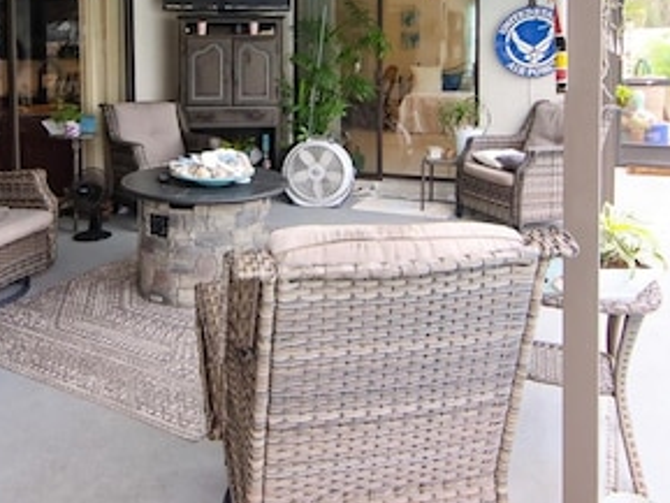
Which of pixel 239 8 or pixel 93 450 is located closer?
pixel 93 450

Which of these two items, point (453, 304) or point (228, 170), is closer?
point (453, 304)

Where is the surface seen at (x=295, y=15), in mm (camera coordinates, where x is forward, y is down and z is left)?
(7631, -2356, 407)

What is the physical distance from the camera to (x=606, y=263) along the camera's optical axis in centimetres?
231

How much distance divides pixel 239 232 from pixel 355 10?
4.26m

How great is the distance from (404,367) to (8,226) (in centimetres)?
293

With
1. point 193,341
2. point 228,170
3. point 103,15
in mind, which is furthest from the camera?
point 103,15

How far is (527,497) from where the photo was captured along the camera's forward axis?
2.24m

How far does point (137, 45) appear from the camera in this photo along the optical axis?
6.78 m

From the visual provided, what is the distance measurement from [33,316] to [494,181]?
129 inches

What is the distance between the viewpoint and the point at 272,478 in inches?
60.0

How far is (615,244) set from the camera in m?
2.30

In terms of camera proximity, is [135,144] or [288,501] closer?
[288,501]

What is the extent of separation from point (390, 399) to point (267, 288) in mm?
369

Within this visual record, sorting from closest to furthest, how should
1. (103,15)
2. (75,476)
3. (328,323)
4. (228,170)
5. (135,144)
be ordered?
(328,323)
(75,476)
(228,170)
(135,144)
(103,15)

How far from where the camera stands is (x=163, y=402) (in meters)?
2.79

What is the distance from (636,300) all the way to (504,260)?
84cm

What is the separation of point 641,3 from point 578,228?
8.36 m

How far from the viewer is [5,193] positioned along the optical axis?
13.8 feet

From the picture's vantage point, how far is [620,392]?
2.34 metres

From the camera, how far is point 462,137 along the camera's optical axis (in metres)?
6.44

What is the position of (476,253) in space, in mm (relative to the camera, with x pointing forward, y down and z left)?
(1465, 3, -259)

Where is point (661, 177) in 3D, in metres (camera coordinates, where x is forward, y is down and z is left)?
(8.59, -0.80, -3.47)
